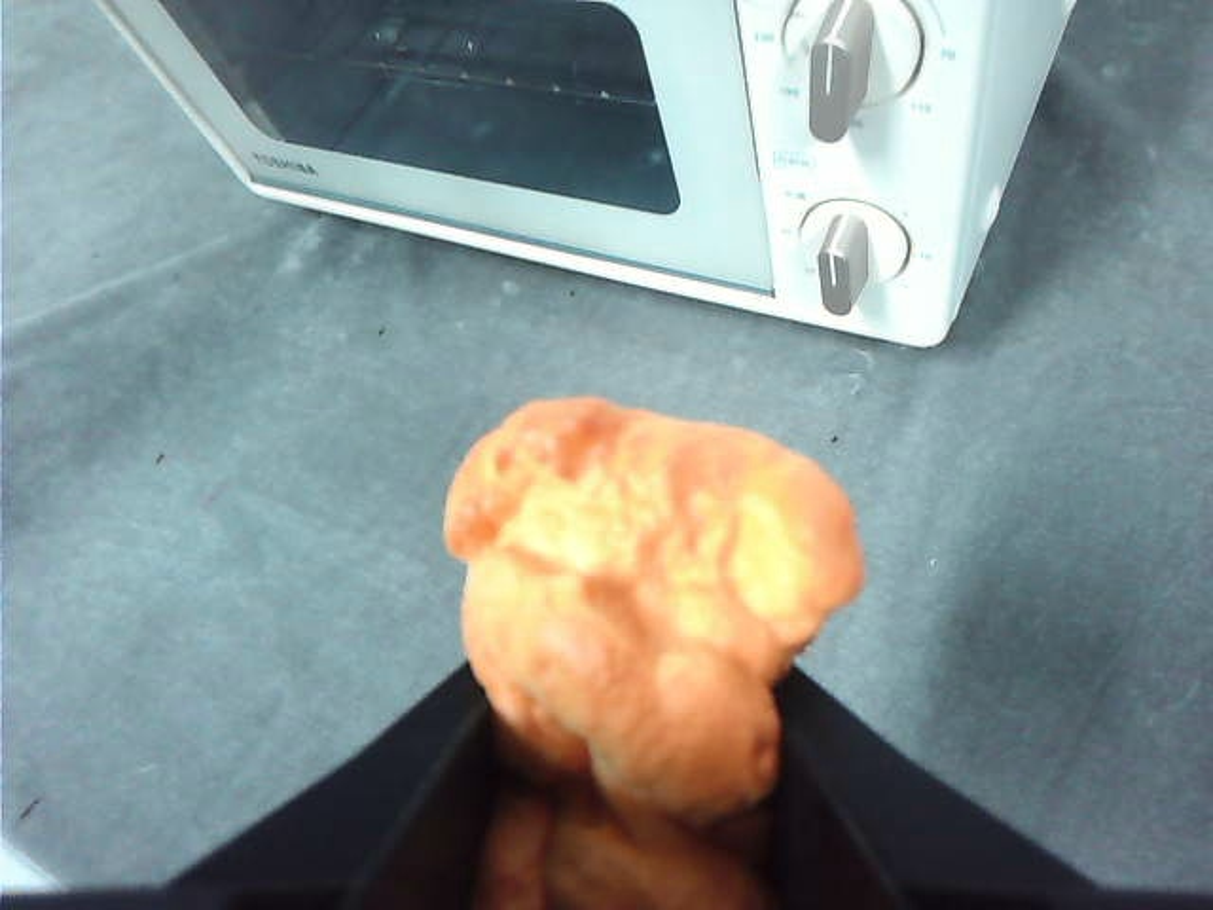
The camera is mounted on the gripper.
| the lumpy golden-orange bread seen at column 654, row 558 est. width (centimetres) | 3.8 |
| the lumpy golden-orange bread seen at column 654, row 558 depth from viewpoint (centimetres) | 8.9 |
